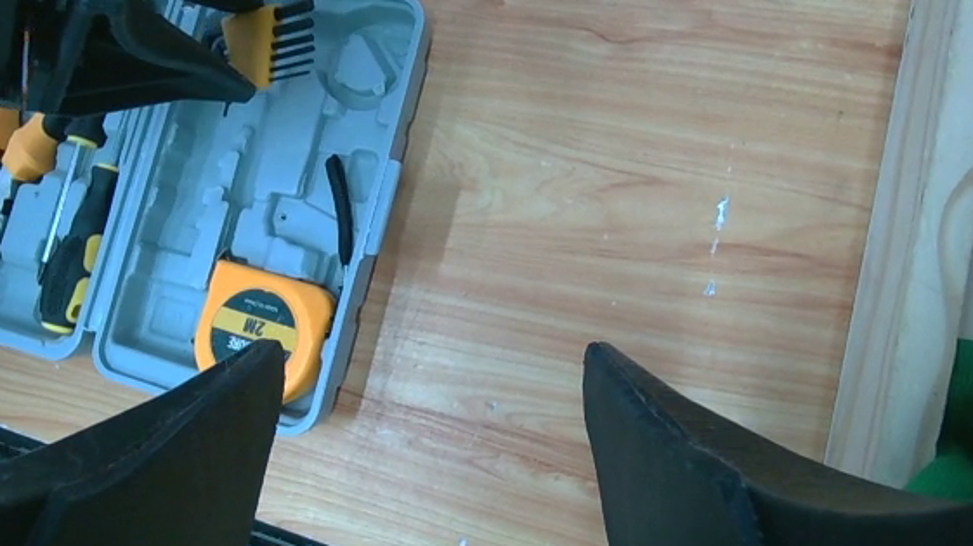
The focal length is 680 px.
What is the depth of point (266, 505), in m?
0.306
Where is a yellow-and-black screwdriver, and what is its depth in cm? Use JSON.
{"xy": [66, 278], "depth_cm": 31.8}
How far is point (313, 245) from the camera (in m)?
0.308
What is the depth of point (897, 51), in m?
0.272
